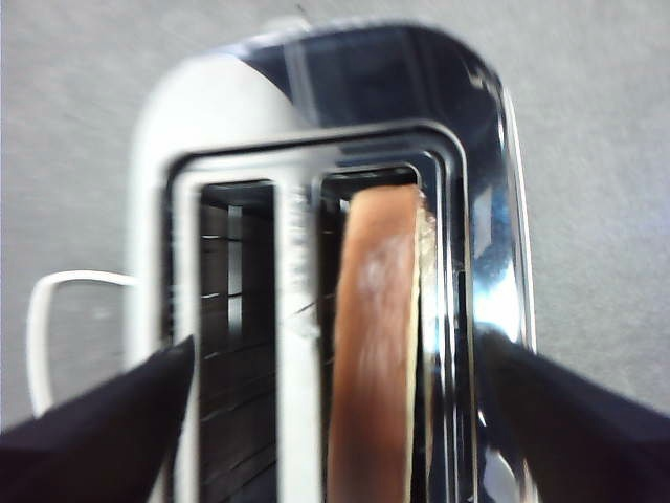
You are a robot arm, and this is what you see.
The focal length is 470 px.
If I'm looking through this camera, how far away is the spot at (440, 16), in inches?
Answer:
13.5 in
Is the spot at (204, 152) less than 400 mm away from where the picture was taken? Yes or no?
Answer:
yes
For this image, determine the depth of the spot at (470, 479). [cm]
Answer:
15.1 cm
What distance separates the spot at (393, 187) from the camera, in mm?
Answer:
167 mm
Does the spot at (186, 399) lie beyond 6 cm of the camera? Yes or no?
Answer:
yes
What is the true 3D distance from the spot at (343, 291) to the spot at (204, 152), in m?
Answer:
0.082 m
